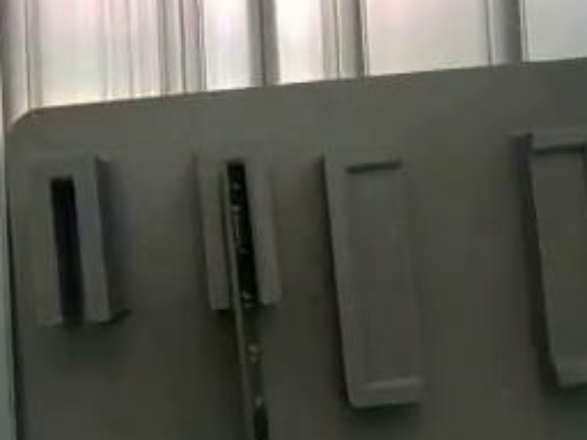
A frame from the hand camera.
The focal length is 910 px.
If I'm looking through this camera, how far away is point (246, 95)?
~21.3 cm.

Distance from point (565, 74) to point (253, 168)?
~8.2 cm.

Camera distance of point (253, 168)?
~19.4 cm.

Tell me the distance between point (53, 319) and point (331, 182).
~6.8 cm.

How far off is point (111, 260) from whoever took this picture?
~20.0 cm.

